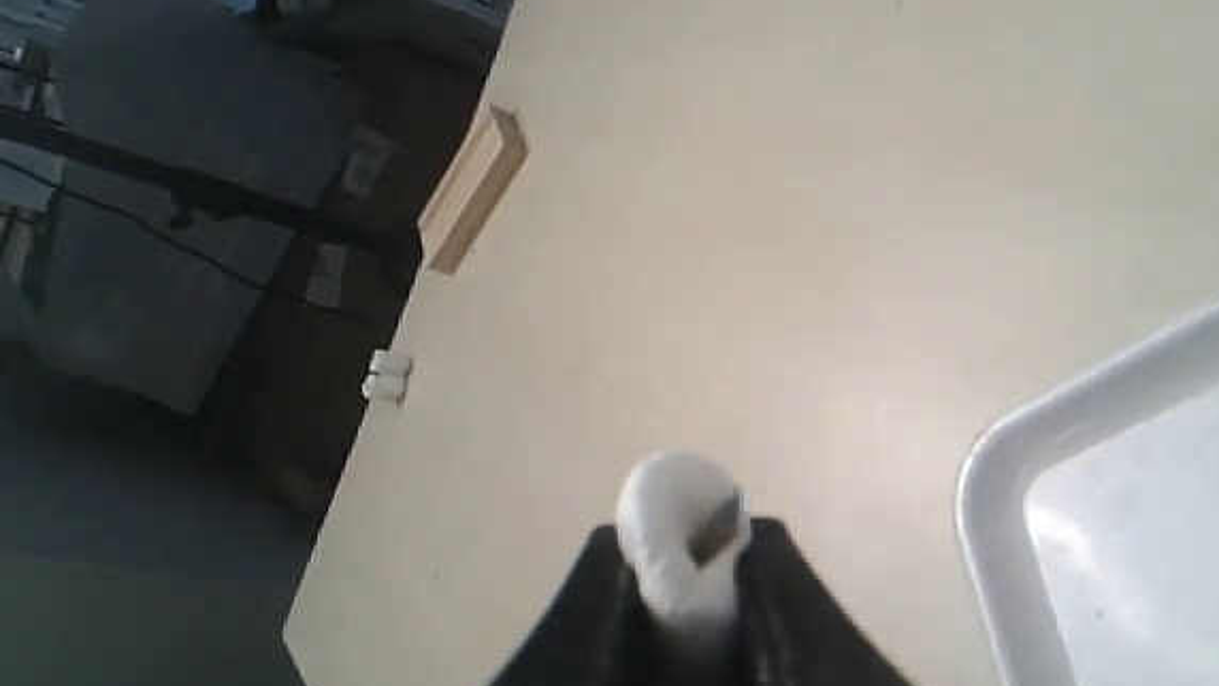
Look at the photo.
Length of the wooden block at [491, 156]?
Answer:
12.1 cm
